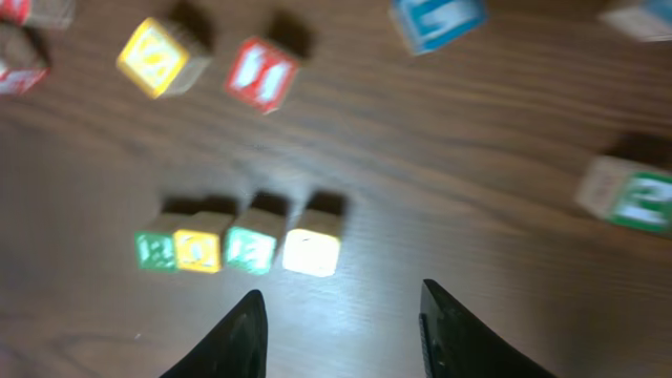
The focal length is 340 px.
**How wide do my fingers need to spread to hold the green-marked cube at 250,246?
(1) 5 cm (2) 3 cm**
(2)

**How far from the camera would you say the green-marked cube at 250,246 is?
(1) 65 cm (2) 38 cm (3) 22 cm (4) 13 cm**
(3)

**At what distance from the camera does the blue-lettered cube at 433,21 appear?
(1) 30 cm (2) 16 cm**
(2)

